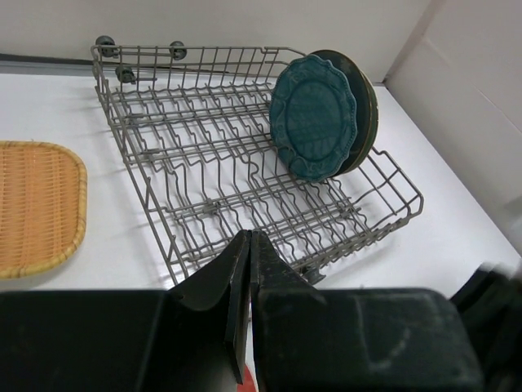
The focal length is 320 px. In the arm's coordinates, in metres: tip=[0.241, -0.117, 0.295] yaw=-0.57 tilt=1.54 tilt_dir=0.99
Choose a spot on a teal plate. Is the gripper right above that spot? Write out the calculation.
Teal plate: at (312, 112)
Going straight down, the gripper lands at: (181, 358)
Error right in the picture ≈ 0.150 m
Error up in the picture ≈ 0.365 m
Picture right, in the arm's axes = (cos(yaw), sin(yaw)) = (cos(-0.57), sin(-0.57)) = (0.842, -0.540)
Picture up, in the arm's axes = (-sin(yaw), cos(yaw)) = (0.540, 0.842)
Move = error right × picture right + error up × picture up = 0.150 × (0.842, -0.540) + 0.365 × (0.540, 0.842) = (0.323, 0.226) m
Goal = tip + move = (0.241, -0.117) + (0.323, 0.226) = (0.564, 0.109) m
Distance to move = √(0.323² + 0.226²) = 0.394 m
Lined up (within 0.02 m)? 0.394 ≥ 0.02, so no
